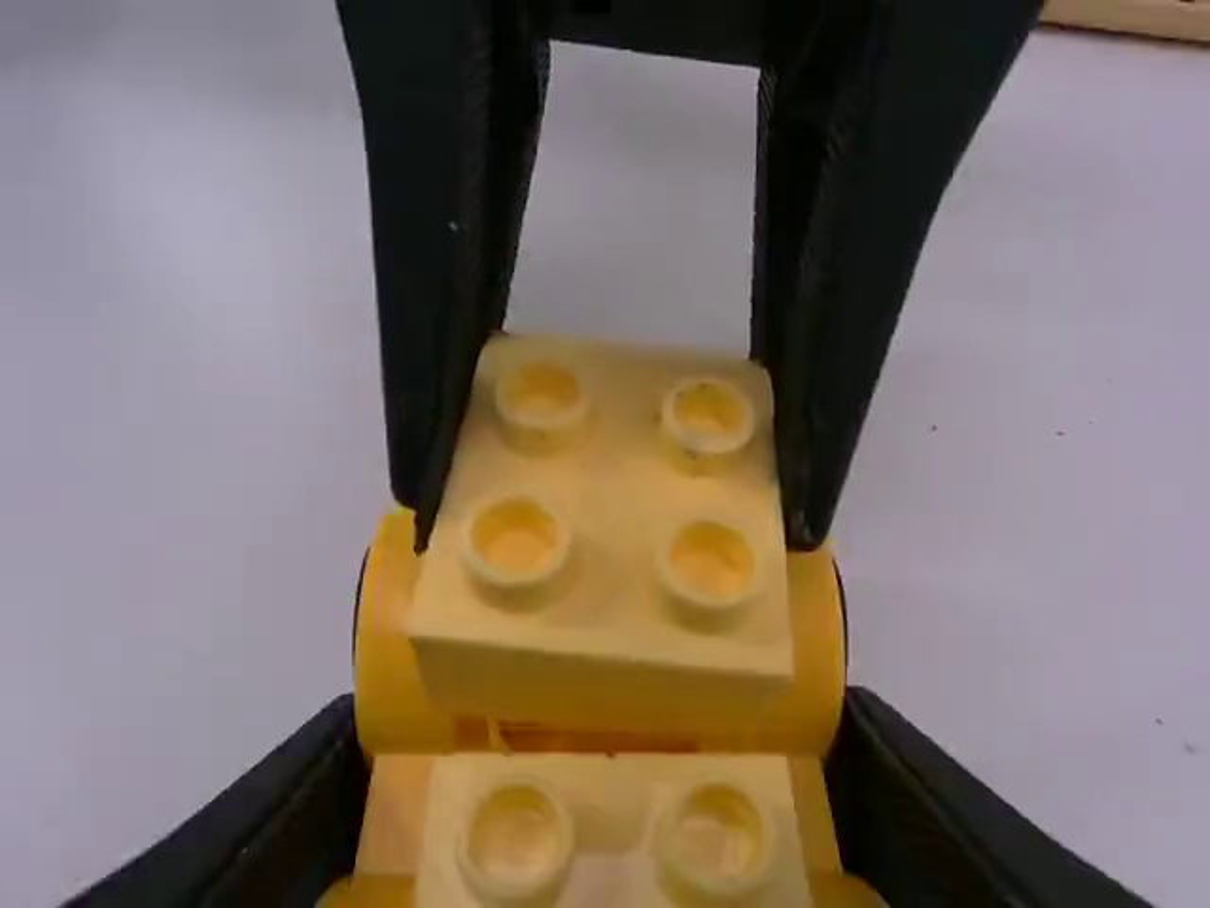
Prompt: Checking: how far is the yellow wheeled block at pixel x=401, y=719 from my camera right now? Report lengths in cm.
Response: That's 7 cm.

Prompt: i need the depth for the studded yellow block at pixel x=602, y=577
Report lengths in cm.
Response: It's 6 cm away.

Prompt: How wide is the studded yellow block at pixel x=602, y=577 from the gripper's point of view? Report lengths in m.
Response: 0.03 m wide.

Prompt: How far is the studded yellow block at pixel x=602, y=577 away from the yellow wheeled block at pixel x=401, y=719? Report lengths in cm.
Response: Just about 3 cm.

